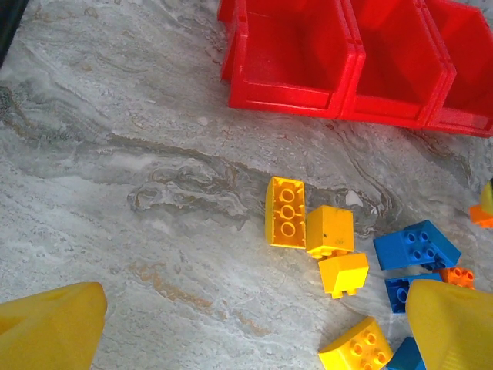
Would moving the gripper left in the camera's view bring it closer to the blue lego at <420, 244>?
No.

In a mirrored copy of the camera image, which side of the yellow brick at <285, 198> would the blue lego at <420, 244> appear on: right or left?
Left.

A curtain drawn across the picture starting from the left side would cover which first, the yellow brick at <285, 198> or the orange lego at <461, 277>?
The yellow brick.

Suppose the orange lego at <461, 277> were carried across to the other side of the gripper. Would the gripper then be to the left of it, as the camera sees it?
No.

